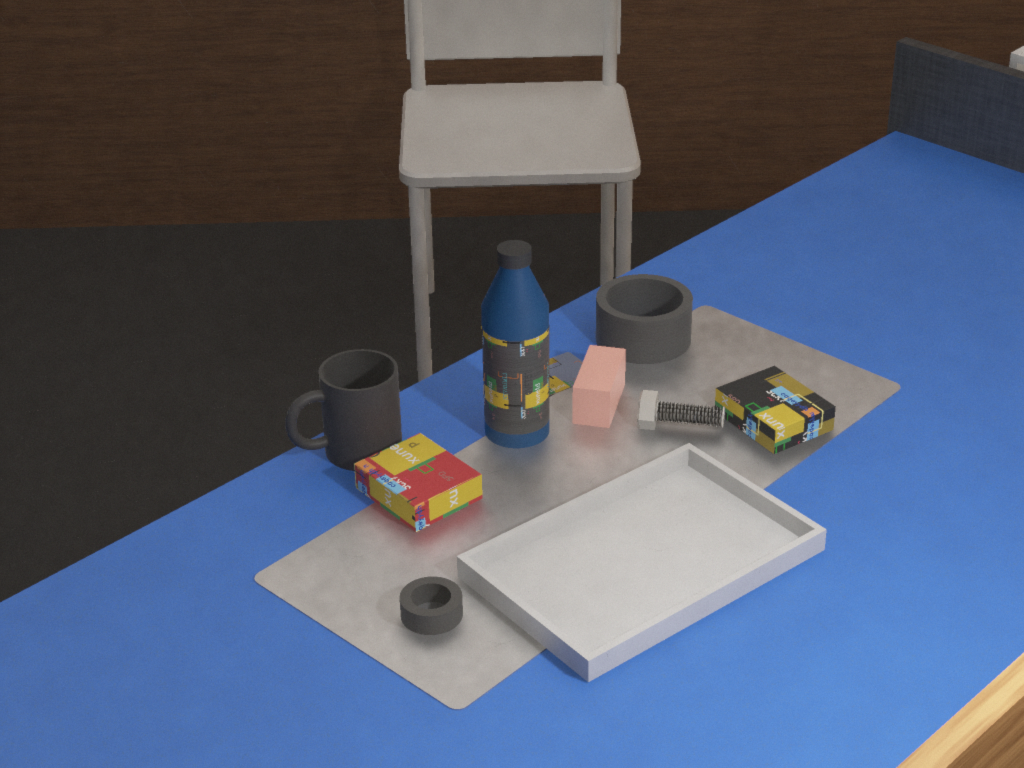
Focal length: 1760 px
[request] Check: the spot at pixel (593, 363) nearer than 3.9 m to camera?
[reply] yep
[request] Relative to the camera, is the spot at pixel (130, 29) farther off than the box at (418, 481)?
[reply] yep
[request] Let me know the depth of the spot at pixel (1002, 632). I need it in m.
[reply] The spot at pixel (1002, 632) sits about 1.37 m away.
[request] Given the spot at pixel (745, 75) and the spot at pixel (669, 533), return the one closer to the camera.
[reply] The spot at pixel (669, 533) sits closer.
